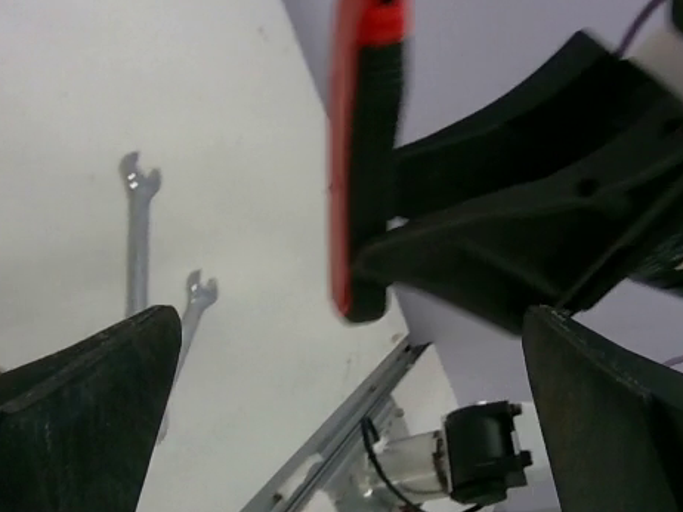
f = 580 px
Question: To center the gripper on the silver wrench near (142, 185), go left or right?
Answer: left

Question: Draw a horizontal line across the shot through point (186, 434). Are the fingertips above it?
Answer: yes

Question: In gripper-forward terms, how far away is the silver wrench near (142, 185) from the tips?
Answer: 9.5 inches

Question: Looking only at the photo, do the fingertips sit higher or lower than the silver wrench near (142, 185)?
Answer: lower

